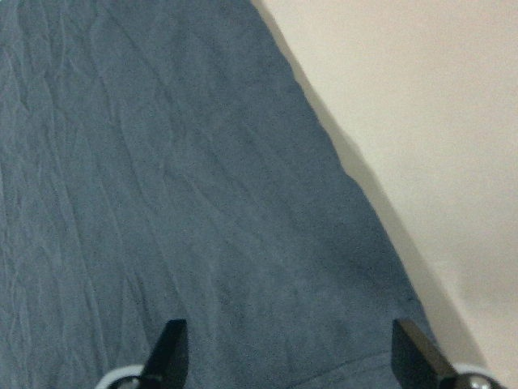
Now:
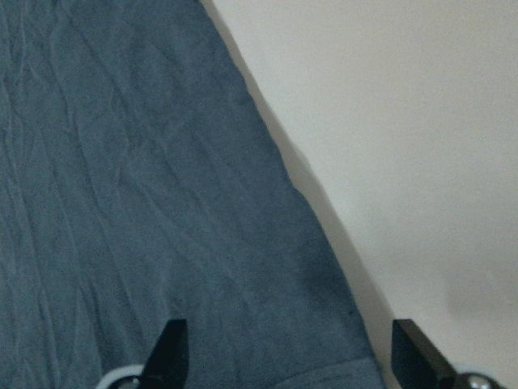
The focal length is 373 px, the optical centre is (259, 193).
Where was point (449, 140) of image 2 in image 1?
[509, 123]
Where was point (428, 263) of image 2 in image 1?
[489, 248]
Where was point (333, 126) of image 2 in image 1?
[384, 112]
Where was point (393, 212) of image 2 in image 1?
[450, 197]
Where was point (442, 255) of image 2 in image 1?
[503, 240]
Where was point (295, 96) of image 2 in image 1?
[344, 83]
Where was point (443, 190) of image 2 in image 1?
[503, 173]
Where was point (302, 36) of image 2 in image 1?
[349, 23]
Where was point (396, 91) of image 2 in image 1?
[451, 75]
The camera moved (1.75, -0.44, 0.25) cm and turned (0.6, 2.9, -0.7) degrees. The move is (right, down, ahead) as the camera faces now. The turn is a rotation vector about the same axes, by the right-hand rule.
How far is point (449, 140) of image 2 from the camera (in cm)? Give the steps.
Match in image 1: (509, 123)
Lens distortion: small
With the camera's turn undone = (509, 123) rotated by (-0.6, -2.9, 0.7) degrees = (483, 132)
Shift in x = 483 - 449 = 34 px
Pixels from centre = 483 - 259 = 224 px
Depth = (focal length * move right - pixels from centre * move ahead) / shift = (373 * 1.75 - 224 * 0.25) / 34 = (652.75 - 56) / 34 = 596.75 / 34 = 17.6 cm
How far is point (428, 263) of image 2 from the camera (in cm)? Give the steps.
Match in image 1: (489, 248)
Lens distortion: small
With the camera's turn undone = (489, 248) rotated by (-0.6, -2.9, 0.7) degrees = (463, 253)
Shift in x = 463 - 428 = 35 px
Pixels from centre = 463 - 259 = 204 px
Depth = (focal length * move right - pixels from centre * move ahead) / shift = (373 * 1.75 - 204 * 0.25) / 35 = (652.75 - 51) / 35 = 601.75 / 35 = 17.2 cm
